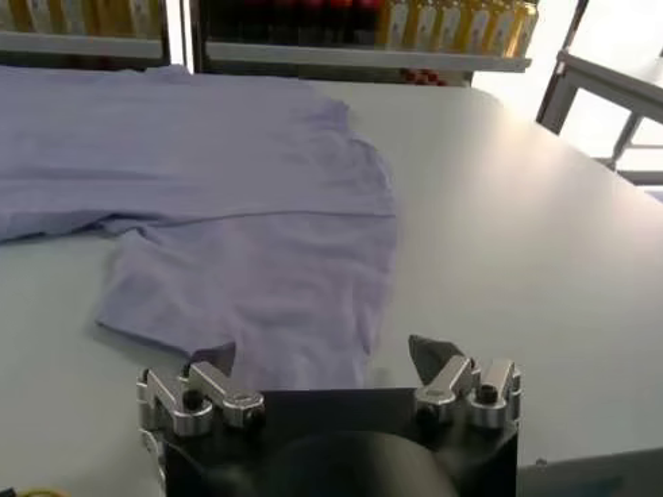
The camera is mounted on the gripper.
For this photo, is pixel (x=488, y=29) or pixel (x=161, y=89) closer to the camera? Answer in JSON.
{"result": "pixel (x=161, y=89)"}
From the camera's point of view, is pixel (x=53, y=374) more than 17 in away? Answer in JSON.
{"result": false}
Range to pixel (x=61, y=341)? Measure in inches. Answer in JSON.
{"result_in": 9.0}
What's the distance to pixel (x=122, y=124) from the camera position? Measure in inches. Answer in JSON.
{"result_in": 17.8}
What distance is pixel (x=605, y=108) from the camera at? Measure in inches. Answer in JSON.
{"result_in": 88.1}
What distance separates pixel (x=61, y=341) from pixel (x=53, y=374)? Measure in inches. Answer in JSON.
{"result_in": 0.9}
